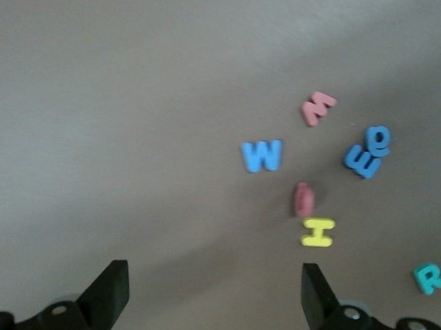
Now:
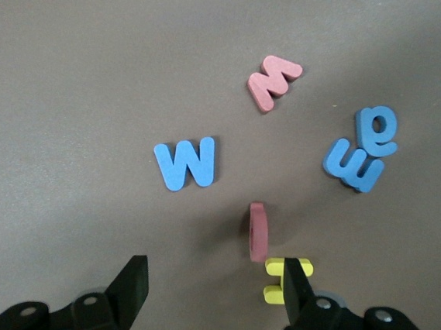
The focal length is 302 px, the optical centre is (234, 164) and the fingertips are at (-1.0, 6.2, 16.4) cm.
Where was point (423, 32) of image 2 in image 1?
[409, 81]
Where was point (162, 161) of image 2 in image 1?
[246, 153]
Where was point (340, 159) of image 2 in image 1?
[354, 157]
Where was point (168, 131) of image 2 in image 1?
[251, 135]
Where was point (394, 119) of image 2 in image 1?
[389, 134]
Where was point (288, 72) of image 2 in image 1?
[327, 102]
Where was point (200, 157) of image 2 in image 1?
[270, 152]
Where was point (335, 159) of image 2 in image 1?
[351, 156]
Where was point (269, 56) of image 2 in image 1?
[317, 92]
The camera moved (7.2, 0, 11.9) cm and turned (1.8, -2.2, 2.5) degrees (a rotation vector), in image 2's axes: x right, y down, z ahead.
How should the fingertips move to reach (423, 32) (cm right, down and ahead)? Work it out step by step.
Match in image 1: (409, 81)
Lens distortion: small
Corrected for the turn = (409, 81) rotated by (-1.8, 2.2, -2.5) degrees = (420, 81)
Parallax in y = 81 - 32 = 49 px
Pixels from centre = 81 - 164 = -83 px
Depth = (focal length · move down - pixels from centre · move ahead) / parallax = (302 · 0 - (-83) · 11.9) / 49 = (0 - (-987.7)) / 49 = 987.7 / 49 = 20.2 cm
Right of the camera ≈ 12.9 cm
Down from the camera ≈ -9.0 cm
From the fingertips = (right, down, depth) - fingertips = (12.9, -9.0, 20.2) - (-1.0, 6.2, 16.4) = (13.9, -15.2, 3.8) cm
Between the fingers? no
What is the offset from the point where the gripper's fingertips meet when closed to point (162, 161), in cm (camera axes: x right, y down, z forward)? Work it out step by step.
Match in image 1: (246, 153)
Lens distortion: small
Corrected for the turn = (246, 153) rotated by (-1.8, 2.2, -2.5) degrees = (257, 162)
Parallax in x = 257 - 162 = 95 px
Pixels from centre = 257 - 234 = 23 px
Depth = (focal length · move right - pixels from centre · move ahead) / parallax = (302 · 7.2 - 23 · 11.9) / 95 = (2174.4 - 273.7) / 95 = 1900.7 / 95 = 20.0 cm
Right of the camera = (x - centre x) · depth / focal length = (162 - 234) · 20.0 / 302 = -4.8 cm
Down from the camera = (y - centre y) · depth / focal length = (161 - 164) · 20.0 / 302 = -0.2 cm
From the fingertips = (right, down, depth) - fingertips = (-4.8, -0.2, 20.0) - (-1.0, 6.2, 16.4) = (-3.8, -6.4, 3.6) cm
Between the fingers? no
